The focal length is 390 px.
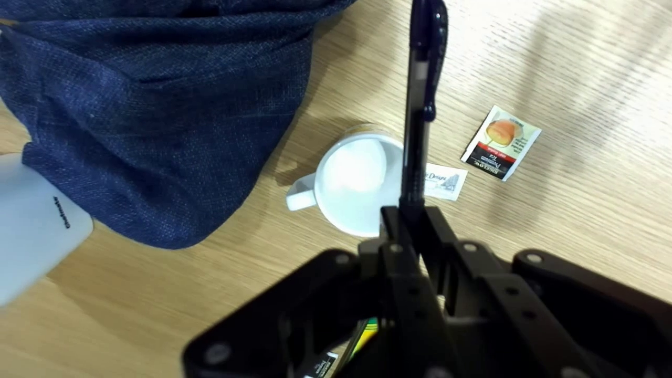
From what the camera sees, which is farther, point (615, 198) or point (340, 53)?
point (615, 198)

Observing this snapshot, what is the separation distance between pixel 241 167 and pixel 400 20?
212 millimetres

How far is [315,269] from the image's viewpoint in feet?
0.376

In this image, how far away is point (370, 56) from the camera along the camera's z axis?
38.0cm

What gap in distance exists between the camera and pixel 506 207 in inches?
17.04

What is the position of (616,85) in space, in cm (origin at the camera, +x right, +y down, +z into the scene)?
(27.2, -10.3, 37.8)

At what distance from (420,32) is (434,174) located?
0.982 ft

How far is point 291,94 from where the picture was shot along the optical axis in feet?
1.242

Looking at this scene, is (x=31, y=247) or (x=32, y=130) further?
(x=32, y=130)

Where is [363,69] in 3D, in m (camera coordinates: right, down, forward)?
(0.024, -0.120, 0.384)

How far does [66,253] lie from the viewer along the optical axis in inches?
16.22

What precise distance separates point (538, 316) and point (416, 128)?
0.264 ft

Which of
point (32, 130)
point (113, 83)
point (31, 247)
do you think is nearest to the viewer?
point (113, 83)

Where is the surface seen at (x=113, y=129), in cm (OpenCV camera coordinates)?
(-21.1, -5.6, 35.9)

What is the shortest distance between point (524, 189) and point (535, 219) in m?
0.041

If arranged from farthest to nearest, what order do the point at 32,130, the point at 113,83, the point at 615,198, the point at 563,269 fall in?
the point at 615,198, the point at 32,130, the point at 113,83, the point at 563,269

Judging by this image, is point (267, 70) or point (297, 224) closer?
point (267, 70)

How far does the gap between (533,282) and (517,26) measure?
1.072ft

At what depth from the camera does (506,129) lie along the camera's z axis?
399mm

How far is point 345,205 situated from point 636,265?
359 millimetres

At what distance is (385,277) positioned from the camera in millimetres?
108

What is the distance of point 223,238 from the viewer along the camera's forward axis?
0.471 m

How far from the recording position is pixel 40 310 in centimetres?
53.7
